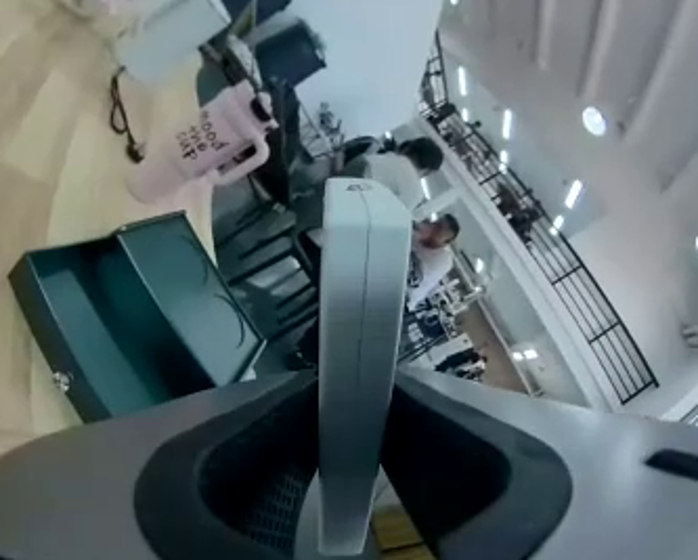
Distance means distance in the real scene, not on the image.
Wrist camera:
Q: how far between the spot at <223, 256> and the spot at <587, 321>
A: about 6.18 m
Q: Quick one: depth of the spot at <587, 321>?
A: about 5.12 m
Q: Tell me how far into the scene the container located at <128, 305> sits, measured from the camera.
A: about 0.35 m
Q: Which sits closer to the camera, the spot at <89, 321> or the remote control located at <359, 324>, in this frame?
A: the remote control located at <359, 324>
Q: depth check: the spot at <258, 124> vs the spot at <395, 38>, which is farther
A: the spot at <395, 38>
